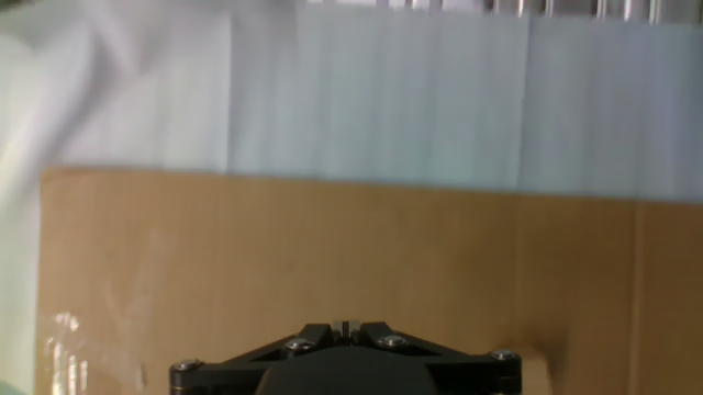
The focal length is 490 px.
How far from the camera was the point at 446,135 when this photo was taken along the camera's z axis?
1.211 feet

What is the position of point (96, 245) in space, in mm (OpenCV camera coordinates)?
(-188, 38, 363)

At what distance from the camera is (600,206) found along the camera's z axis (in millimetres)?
365

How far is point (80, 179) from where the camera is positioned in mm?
363

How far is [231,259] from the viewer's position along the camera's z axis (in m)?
0.363

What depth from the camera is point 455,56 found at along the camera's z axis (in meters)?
0.369

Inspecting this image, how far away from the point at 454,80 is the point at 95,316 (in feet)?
1.034

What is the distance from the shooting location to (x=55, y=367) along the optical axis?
36.2 centimetres

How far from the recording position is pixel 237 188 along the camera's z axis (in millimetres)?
364

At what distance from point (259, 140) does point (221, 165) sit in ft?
0.110

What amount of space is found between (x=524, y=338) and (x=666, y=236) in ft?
0.419

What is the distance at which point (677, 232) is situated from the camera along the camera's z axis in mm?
364

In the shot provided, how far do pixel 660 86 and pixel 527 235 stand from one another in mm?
149

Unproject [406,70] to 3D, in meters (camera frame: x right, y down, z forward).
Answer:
(0.039, -0.091, 0.369)

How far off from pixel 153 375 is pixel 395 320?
0.181m

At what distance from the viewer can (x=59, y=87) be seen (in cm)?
36.3

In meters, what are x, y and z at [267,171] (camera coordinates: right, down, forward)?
(-0.065, -0.016, 0.368)

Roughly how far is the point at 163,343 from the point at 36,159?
0.163m
